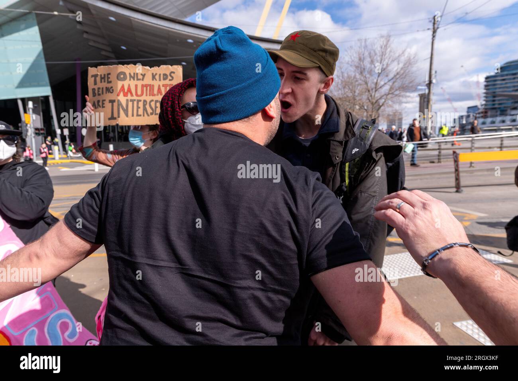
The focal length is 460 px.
If you measured the black jacket located at [358, 199] with a tape, what would you get along its longest side? Tell me briefly.
Answer:
69 cm, roughly.
How far is the black jacket located at [358, 199] from me, looking through this camera? Answer in a sentence.
Answer:
The black jacket located at [358, 199] sits about 140 cm away.
teleop here, will the young man shouting located at [333, 150] fit between the pads at 65 cm open?
Answer:
Yes.
